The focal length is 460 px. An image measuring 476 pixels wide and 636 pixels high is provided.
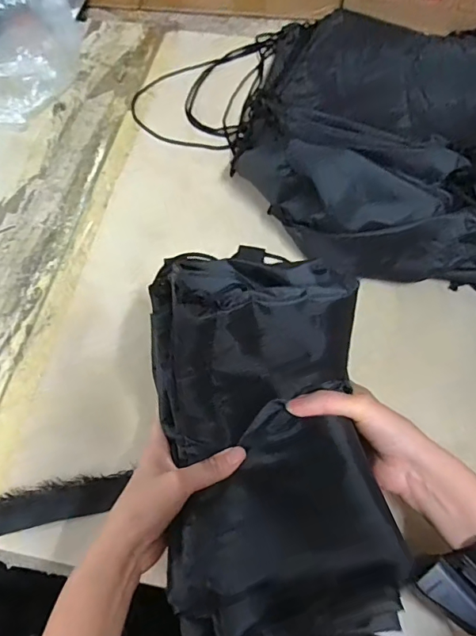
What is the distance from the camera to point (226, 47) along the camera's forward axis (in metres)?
0.761

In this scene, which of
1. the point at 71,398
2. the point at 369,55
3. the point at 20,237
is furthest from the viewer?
the point at 369,55

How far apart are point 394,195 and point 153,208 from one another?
0.284m

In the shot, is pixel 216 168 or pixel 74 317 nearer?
pixel 74 317

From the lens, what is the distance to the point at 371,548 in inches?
9.98

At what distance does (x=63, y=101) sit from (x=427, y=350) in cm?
60.5

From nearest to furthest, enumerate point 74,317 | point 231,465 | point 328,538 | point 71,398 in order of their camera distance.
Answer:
point 328,538 → point 231,465 → point 71,398 → point 74,317

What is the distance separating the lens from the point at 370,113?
2.263ft

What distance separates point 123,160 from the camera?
2.131 feet

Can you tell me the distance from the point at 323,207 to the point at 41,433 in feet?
1.211

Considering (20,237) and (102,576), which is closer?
(102,576)

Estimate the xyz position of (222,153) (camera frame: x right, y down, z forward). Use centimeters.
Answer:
(-2.3, -21.5, 65.8)

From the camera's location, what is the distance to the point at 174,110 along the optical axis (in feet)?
2.289

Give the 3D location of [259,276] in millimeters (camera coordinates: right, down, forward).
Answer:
(15, -27, 340)

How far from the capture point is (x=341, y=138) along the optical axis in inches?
21.00

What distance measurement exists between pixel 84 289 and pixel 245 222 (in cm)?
20.9

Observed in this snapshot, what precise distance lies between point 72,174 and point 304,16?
0.472m

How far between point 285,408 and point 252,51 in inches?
23.97

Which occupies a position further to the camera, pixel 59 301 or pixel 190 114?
pixel 190 114

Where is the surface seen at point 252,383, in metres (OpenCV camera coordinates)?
(0.010, 0.052, 0.345)

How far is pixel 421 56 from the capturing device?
702 millimetres

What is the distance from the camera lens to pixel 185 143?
26.28 inches

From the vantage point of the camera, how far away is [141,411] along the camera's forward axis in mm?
454
